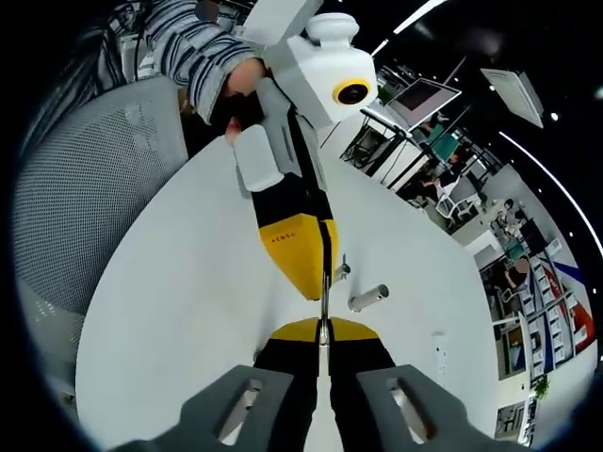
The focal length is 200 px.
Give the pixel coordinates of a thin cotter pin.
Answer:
(325, 311)

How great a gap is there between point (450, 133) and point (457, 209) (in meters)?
2.225

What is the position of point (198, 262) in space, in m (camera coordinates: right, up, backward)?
(-0.138, -0.038, -0.208)

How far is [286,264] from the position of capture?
100 mm

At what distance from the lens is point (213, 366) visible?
15.0 centimetres

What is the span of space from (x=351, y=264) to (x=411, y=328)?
0.176m

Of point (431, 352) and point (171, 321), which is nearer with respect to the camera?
point (171, 321)

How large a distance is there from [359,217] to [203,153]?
341mm

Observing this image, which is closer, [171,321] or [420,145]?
[171,321]

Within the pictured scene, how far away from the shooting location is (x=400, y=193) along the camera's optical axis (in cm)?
222.3

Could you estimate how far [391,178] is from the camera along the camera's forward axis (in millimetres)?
1967

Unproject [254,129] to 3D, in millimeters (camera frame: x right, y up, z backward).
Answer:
(-29, 49, -84)

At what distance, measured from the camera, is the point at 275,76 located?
90 millimetres

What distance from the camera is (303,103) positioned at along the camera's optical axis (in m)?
0.118

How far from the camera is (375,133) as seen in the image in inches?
92.92

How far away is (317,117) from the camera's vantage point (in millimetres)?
138

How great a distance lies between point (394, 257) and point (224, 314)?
0.348 meters

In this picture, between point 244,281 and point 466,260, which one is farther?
point 466,260
